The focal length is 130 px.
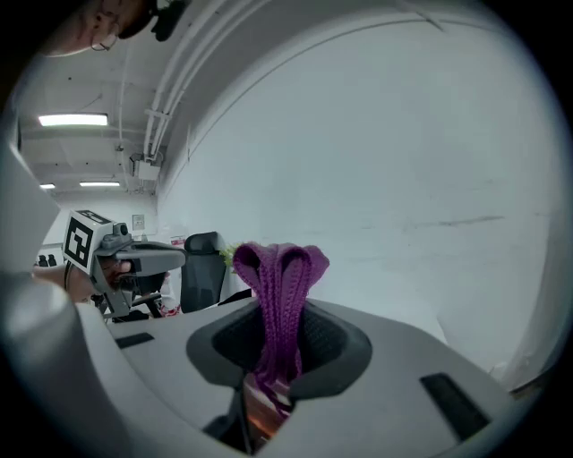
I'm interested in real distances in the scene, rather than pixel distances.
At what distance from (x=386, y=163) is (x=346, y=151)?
149 mm

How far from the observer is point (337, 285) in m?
0.486

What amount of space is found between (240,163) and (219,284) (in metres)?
0.812

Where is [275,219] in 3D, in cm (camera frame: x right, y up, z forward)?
(-4.8, 4.8, 64.6)

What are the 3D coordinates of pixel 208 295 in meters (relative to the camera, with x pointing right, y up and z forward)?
(-0.553, -0.474, 0.839)

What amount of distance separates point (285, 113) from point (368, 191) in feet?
1.875

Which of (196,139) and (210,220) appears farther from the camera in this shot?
(196,139)

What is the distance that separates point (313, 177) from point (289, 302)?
1.708 ft

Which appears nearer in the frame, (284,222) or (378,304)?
(378,304)

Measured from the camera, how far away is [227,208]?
880mm

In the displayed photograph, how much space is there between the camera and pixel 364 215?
1.375 ft

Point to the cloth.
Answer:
(281, 264)

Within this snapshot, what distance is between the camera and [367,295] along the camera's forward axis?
1.379 ft

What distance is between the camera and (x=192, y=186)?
128.2 cm

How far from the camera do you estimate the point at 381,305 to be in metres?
0.389

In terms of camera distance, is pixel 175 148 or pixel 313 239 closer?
pixel 313 239

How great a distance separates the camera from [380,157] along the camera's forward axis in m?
0.369

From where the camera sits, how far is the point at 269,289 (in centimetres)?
8.0
